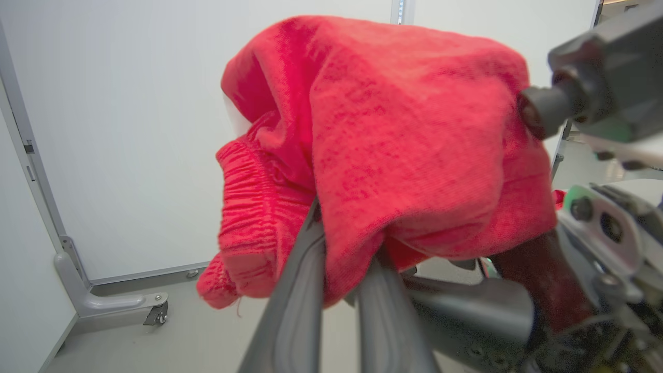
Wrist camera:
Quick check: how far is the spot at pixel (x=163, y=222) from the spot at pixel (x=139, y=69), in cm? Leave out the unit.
42

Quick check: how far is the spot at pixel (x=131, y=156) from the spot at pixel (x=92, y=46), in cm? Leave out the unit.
27

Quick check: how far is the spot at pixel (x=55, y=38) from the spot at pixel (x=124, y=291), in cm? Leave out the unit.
71

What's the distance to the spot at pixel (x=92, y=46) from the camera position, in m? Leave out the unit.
0.54

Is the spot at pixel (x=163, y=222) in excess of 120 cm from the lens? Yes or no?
No

